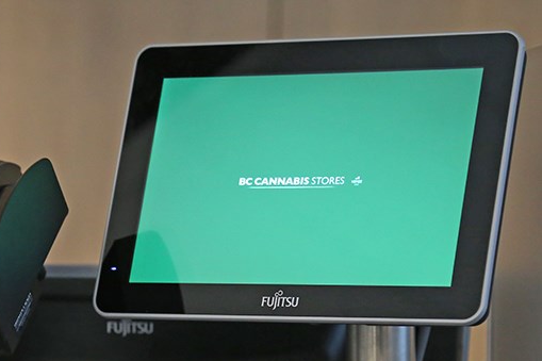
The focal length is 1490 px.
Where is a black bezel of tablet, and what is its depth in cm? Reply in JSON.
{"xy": [322, 297], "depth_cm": 106.6}
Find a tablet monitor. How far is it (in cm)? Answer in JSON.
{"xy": [312, 179], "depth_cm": 109.1}
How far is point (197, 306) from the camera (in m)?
1.09
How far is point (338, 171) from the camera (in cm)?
108.7
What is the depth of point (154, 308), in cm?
110.3
